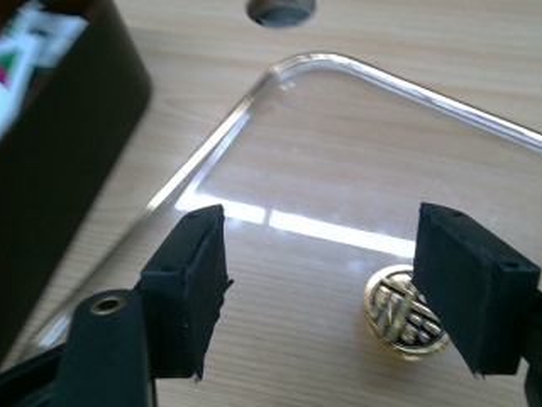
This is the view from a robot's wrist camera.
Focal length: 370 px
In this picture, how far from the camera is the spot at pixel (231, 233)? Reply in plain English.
The camera is 181 millimetres from the spot at pixel (231, 233).
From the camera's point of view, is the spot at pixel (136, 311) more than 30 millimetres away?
Yes
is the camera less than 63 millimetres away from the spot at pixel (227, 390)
No
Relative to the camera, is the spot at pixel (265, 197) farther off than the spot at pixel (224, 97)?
No
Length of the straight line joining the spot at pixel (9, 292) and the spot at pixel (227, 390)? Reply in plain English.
Just about 98 millimetres.
